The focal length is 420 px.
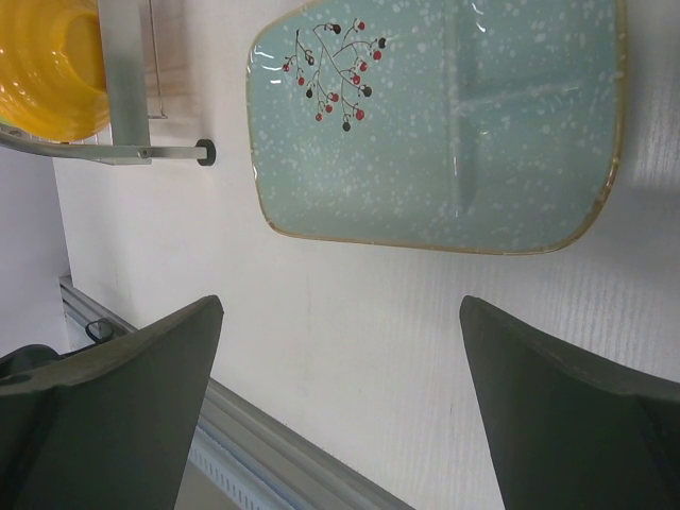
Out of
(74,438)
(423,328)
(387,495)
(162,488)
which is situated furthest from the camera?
(387,495)

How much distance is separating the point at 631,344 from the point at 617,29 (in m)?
0.13

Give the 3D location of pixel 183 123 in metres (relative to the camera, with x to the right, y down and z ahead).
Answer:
(-0.150, -0.130, 0.392)

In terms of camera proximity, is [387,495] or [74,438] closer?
[74,438]

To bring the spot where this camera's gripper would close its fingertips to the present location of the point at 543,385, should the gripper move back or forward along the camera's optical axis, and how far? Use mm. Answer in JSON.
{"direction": "back", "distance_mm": 60}

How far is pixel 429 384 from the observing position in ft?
0.84

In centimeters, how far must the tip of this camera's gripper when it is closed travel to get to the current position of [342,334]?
15.4

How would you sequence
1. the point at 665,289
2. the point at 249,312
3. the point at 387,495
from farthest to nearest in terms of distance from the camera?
the point at 249,312 → the point at 387,495 → the point at 665,289

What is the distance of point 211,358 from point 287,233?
0.15m

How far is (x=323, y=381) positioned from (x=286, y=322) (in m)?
0.06

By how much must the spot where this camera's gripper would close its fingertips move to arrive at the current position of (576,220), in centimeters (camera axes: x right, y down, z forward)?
(9.6, -3.4, 1.7)

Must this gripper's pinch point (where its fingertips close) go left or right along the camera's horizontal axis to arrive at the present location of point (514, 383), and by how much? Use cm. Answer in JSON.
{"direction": "right", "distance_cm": 4.5}

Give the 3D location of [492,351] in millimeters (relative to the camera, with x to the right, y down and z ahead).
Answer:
(44, 26, 120)

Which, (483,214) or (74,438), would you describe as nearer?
(74,438)

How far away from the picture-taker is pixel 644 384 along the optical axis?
0.07 metres

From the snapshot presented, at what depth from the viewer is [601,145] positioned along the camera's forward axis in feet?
0.51

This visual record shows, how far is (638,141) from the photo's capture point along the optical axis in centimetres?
16.4

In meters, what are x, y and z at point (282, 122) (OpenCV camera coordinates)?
(-0.040, -0.094, 0.283)

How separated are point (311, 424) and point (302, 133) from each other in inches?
9.09

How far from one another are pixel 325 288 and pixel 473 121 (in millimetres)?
155

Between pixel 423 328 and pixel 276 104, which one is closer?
pixel 423 328

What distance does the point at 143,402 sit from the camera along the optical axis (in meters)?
0.09

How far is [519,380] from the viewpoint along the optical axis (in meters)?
0.10

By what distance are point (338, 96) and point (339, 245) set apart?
96mm

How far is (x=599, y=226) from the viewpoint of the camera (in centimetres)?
17.9

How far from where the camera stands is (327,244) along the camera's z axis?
0.29m

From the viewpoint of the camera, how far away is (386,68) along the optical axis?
0.23 metres
